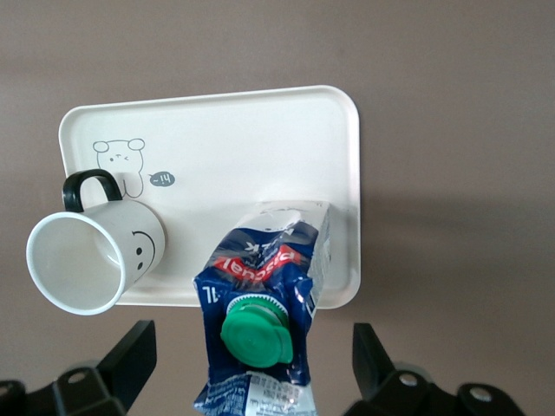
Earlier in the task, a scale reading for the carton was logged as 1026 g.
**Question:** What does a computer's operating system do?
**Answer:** It manages the computer's hardware and lets other programs run on it.

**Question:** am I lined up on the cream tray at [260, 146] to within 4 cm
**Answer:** No

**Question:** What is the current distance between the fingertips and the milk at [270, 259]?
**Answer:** Close to 3.9 cm.

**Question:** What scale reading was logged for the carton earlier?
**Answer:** The logged reading for the carton was 1026 g.

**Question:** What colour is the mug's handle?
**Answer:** Black

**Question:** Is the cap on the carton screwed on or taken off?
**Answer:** Screwed on

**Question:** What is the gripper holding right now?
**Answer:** The gripper isn't holding anything.

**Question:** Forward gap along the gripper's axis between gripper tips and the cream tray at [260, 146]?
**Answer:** 17.8 cm from the fingertips.

